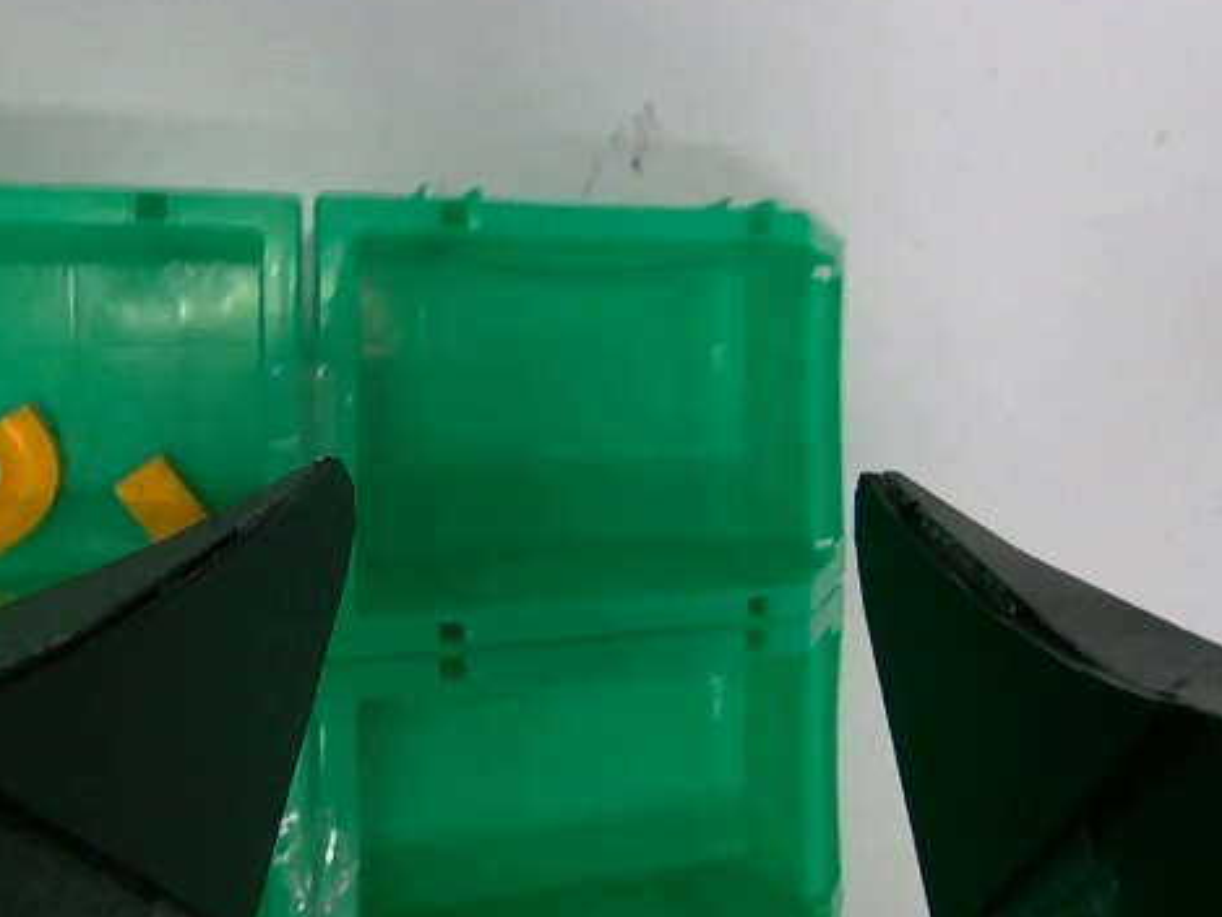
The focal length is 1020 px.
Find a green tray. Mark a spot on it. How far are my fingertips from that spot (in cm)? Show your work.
Where the fingertips would meet: pixel (599, 487), depth ≈ 14.9 cm
Green tray: pixel (582, 399), depth ≈ 36.0 cm
Forward = object depth - fingertip depth = 36.0 - 14.9 = 21.1 cm
Right of the fingertips ≈ -1.4 cm
Down from the fingertips ≈ -0.6 cm
Distance = √(forward² + right² + down²) = √(21.1² + (-1.4)² + (-0.6)²) = 21.2 cm
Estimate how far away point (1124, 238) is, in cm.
43.9
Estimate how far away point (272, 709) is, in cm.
12.0
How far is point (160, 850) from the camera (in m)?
0.093
